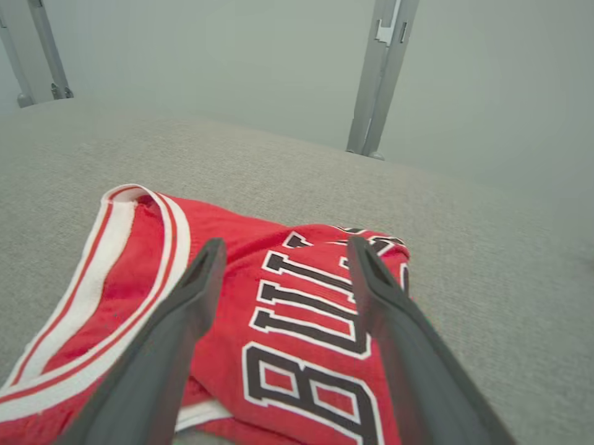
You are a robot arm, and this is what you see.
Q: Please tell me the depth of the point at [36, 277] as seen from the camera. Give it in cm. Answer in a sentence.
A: The camera is 19.7 centimeters from the point at [36, 277].
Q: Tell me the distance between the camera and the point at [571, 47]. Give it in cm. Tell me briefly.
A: Close to 46.5 centimeters.
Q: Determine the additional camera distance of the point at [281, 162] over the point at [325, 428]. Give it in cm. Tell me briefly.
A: 21.7 centimeters.
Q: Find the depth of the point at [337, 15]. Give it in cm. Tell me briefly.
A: Maybe 53.2 centimeters.
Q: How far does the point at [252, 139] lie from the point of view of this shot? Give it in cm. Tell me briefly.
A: Somewhere near 39.2 centimeters.
